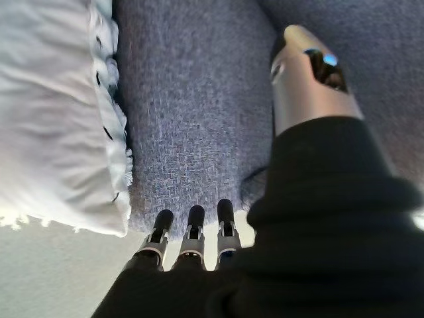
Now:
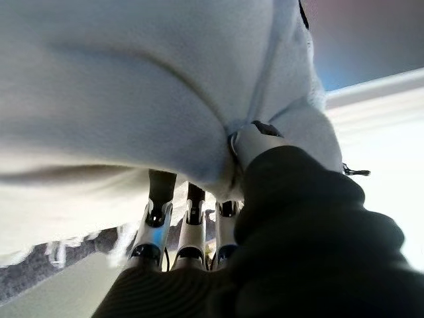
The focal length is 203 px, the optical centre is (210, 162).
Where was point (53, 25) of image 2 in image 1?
out of view
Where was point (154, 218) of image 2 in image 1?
moved
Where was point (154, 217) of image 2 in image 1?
moved
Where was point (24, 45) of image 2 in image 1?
out of view
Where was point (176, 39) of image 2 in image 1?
out of view
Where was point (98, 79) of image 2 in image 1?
out of view
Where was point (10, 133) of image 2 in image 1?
out of view
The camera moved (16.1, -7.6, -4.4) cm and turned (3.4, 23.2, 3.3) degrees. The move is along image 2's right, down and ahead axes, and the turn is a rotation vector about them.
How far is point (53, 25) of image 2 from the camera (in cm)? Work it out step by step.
In image 1: out of view, so can't triangulate
Estimated depth ~ 6.2 cm
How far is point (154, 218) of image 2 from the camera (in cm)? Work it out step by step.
In image 1: it moved, so can't triangulate
Estimated depth ~ 11.0 cm
